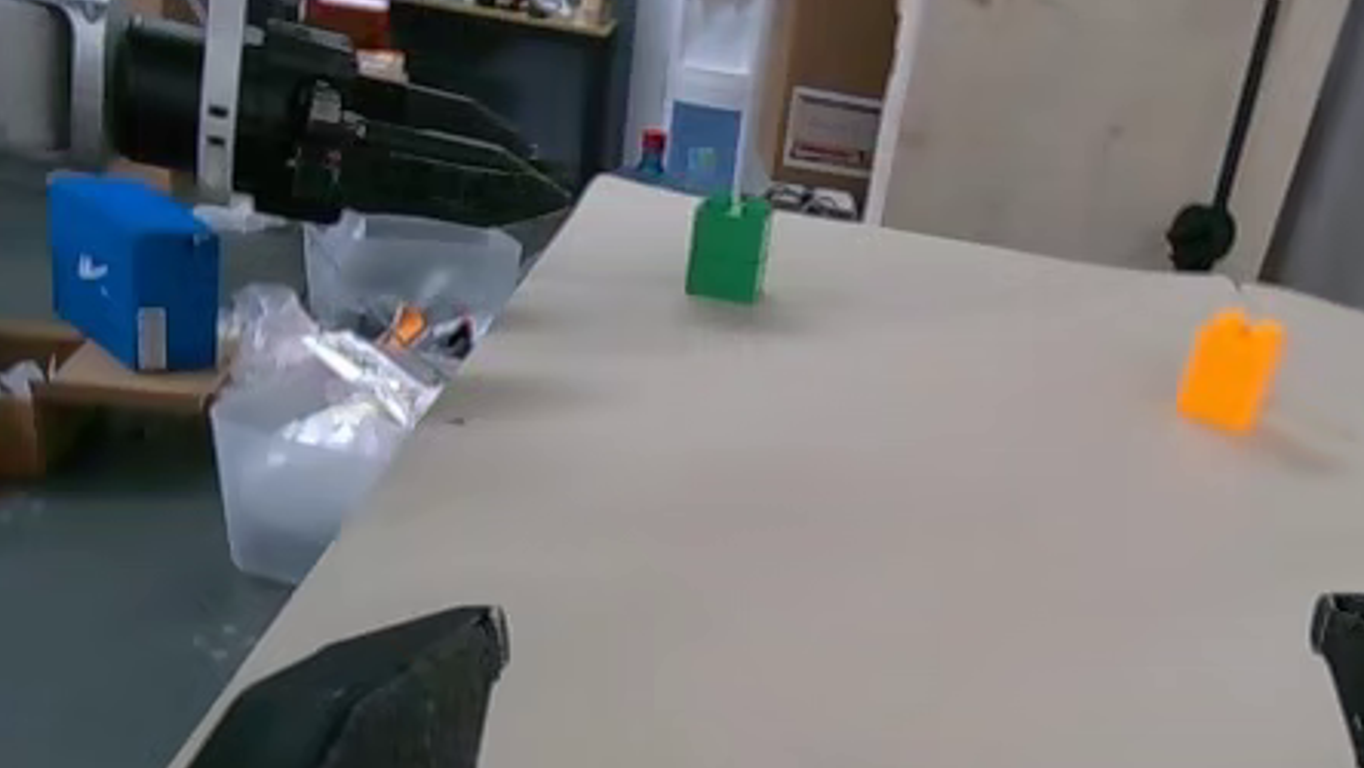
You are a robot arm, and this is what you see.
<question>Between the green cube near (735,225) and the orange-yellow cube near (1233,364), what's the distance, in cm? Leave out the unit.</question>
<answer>22.4</answer>
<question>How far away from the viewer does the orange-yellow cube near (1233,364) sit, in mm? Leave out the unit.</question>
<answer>502</answer>
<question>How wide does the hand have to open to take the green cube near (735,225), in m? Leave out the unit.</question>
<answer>0.034</answer>
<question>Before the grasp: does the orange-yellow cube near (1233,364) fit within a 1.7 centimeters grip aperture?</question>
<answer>Nope.</answer>
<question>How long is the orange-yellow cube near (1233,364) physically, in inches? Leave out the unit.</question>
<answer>1.9</answer>
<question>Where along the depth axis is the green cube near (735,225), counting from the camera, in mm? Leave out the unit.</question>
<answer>539</answer>
